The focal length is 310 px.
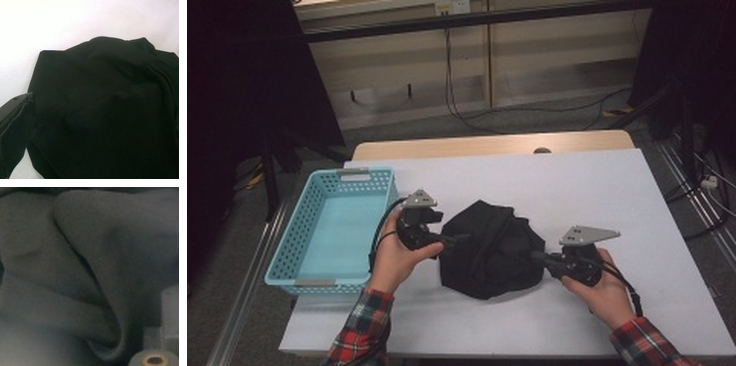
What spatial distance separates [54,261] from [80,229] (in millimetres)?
16

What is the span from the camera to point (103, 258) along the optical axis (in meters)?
0.115

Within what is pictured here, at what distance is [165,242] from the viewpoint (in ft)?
0.371

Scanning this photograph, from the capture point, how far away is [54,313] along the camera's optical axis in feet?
0.402

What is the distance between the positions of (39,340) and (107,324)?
0.099 ft

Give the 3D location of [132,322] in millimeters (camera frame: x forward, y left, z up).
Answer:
(109, -15, -16)

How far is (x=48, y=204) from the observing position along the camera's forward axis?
14.9cm

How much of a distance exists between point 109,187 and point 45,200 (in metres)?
0.031

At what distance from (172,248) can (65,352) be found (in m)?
0.061

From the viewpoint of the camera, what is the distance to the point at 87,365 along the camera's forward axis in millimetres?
133

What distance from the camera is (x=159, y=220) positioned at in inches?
4.69

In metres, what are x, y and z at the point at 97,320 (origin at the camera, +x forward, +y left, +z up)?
(0.121, -0.004, -0.017)

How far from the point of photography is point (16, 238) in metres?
0.134

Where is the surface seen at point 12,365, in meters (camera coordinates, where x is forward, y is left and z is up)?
(0.131, 0.029, -0.035)

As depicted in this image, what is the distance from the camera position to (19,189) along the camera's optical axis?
152mm

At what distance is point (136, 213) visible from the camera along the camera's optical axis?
4.75 inches

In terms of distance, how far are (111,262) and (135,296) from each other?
0.57 inches
